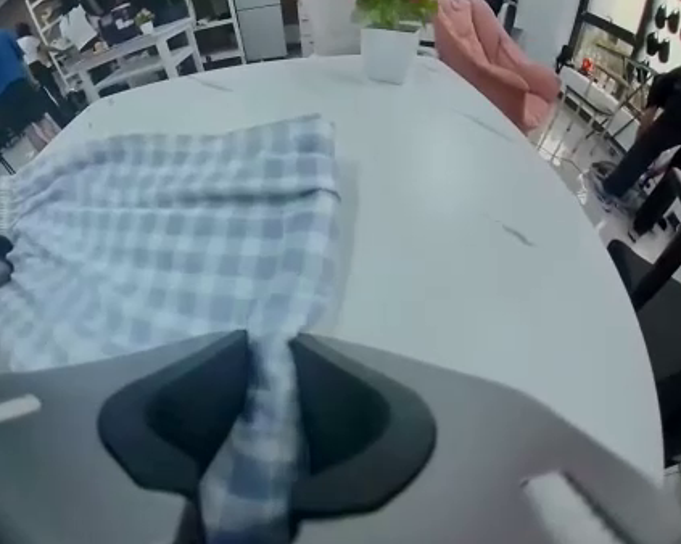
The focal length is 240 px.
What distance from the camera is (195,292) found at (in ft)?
0.371

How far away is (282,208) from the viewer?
0.435ft

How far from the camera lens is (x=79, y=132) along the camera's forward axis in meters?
0.200

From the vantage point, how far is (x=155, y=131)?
196mm

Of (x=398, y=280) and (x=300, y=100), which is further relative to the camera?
(x=300, y=100)

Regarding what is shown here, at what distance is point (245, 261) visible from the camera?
0.121 meters

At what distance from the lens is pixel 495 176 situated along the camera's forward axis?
17.8 cm

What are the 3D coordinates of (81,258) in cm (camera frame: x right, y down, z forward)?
(-16.6, 0.2, 10.3)

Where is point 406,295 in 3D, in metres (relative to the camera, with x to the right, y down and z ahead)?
(0.033, 0.012, 0.125)

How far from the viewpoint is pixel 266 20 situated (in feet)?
5.651

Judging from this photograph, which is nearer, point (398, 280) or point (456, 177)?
point (398, 280)

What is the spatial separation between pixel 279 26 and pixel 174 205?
3.248 metres

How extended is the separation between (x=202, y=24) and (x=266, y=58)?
912 mm

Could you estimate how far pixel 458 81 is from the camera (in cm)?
27.8

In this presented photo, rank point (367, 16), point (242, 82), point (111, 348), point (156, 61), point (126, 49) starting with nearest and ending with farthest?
point (111, 348) < point (367, 16) < point (242, 82) < point (126, 49) < point (156, 61)

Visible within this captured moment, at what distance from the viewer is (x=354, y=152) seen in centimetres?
18.0

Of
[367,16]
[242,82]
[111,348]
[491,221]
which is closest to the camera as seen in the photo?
[111,348]

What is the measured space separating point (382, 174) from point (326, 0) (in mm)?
1137

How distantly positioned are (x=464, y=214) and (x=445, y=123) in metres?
0.130

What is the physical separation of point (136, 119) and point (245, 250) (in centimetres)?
30.7

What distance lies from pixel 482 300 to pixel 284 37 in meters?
3.333

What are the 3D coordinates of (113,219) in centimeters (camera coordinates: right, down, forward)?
(-14.7, -2.7, 11.2)

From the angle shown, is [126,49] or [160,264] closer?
[160,264]
